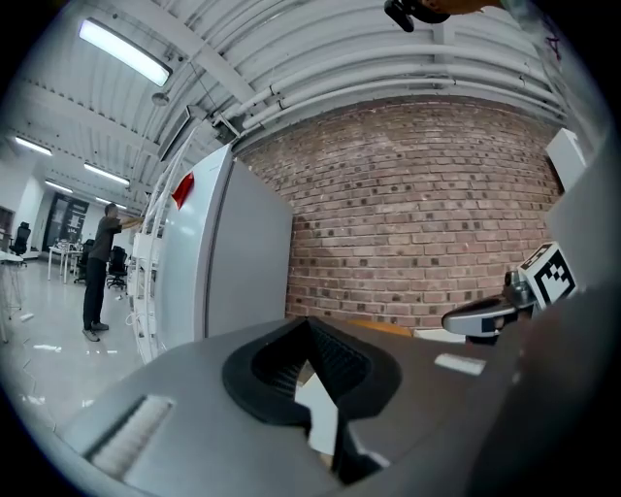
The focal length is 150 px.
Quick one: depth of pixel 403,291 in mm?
633 mm.
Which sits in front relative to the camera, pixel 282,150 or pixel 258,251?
Pixel 258,251.
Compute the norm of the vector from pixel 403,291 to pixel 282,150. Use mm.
1435 mm.
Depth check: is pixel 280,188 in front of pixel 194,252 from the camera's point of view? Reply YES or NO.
NO.
